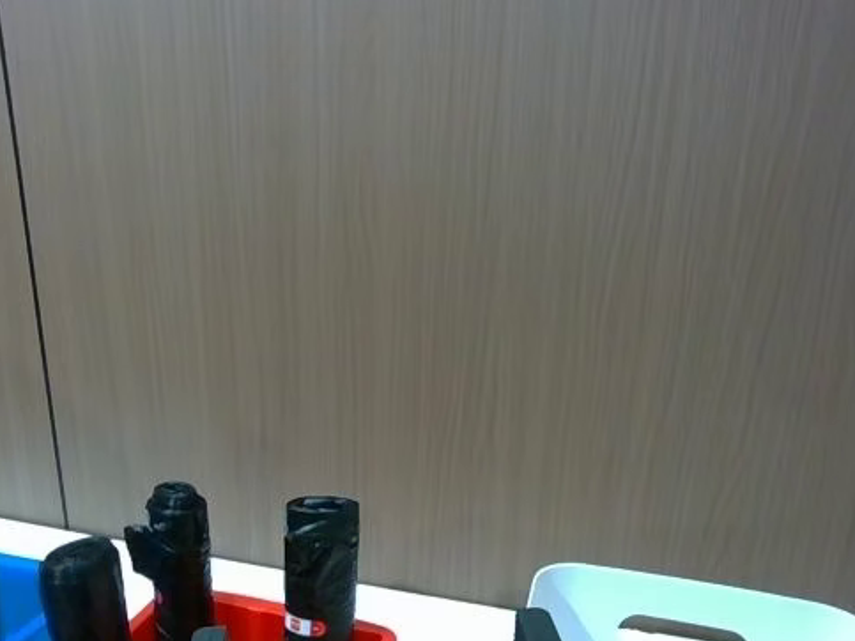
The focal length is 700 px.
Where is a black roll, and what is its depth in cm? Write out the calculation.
Position in the image: (321, 539)
Edges: (285, 623), (352, 624)
Size in the image = √((352 − 285)² + (624 − 623)²) = 67 px
Real size ≈ 4.2 cm
Distance from the camera = focal length × real size ÷ size in the image = 700 × 4.2 ÷ 67 = 43.9 cm
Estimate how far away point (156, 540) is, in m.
0.441
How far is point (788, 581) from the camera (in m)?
0.537
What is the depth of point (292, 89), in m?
0.538
